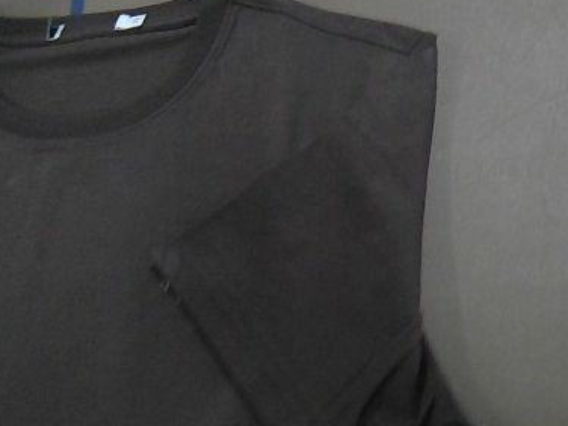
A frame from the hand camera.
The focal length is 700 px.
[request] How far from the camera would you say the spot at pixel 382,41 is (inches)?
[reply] 16.5 in.
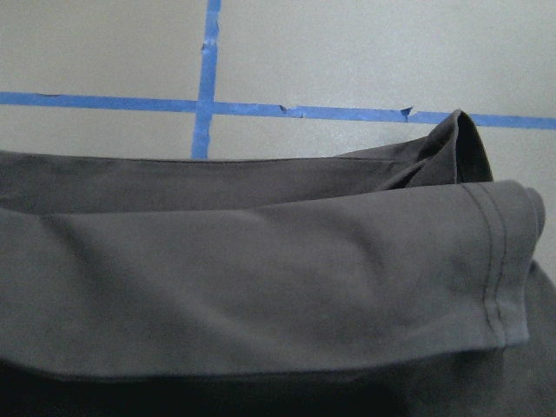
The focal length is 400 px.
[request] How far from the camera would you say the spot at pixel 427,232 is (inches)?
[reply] 6.7 in.
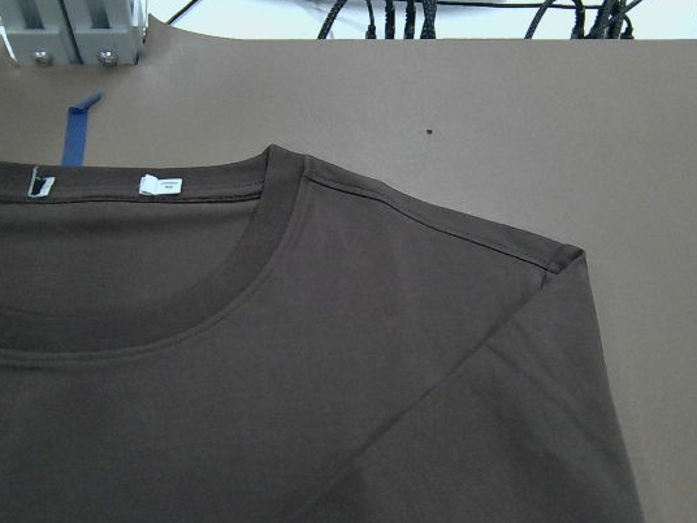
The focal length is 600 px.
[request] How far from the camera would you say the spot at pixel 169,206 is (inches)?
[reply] 11.3 in.
